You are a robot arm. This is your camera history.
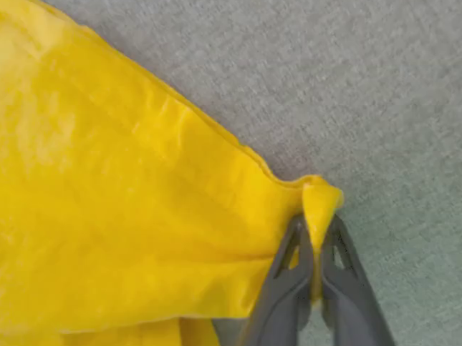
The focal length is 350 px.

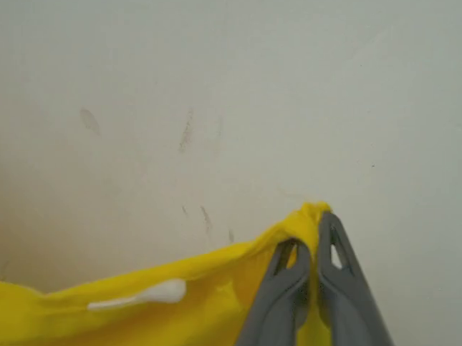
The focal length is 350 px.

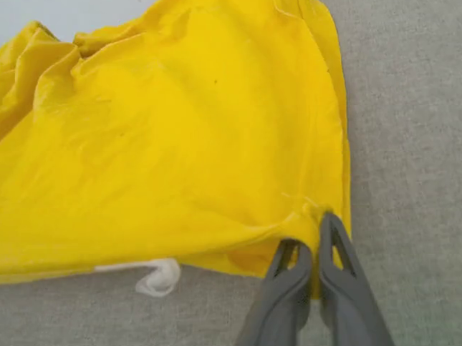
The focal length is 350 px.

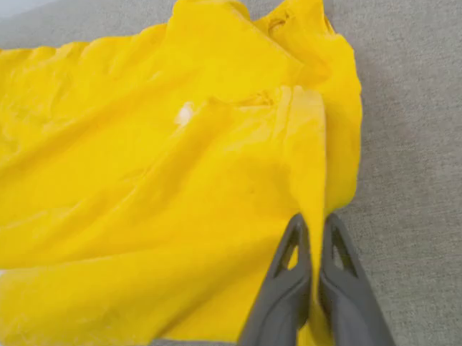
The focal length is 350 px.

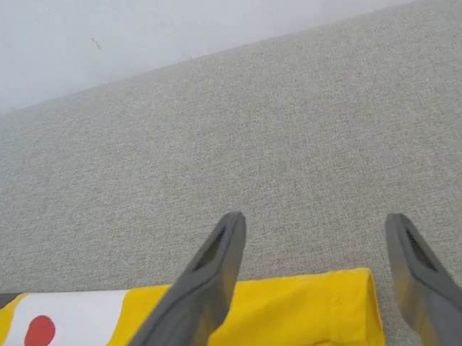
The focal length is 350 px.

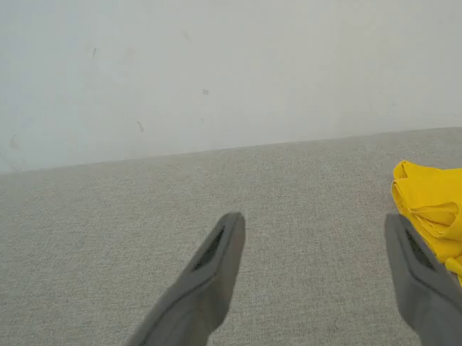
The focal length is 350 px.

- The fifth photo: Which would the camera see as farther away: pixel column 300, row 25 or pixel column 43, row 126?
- Pixel column 300, row 25
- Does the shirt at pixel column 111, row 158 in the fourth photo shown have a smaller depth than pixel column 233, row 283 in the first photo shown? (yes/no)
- No
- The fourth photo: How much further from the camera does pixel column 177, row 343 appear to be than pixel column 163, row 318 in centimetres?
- 3.0cm
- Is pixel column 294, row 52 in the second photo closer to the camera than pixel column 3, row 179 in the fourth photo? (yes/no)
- Yes
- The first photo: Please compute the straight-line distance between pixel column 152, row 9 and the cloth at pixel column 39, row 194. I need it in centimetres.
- 6.9cm
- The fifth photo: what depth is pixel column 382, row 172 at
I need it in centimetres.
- 22.3cm
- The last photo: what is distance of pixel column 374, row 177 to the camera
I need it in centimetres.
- 34.6cm
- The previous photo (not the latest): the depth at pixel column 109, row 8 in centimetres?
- 54.6cm
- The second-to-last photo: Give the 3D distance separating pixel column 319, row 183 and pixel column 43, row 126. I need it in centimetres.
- 33.2cm
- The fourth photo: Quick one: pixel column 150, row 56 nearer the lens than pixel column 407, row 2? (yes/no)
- No
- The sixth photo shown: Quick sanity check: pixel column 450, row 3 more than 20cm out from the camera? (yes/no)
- Yes
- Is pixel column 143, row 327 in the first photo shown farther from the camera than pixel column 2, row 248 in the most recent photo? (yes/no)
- No
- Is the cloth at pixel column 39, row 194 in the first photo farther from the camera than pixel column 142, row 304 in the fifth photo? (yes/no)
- No
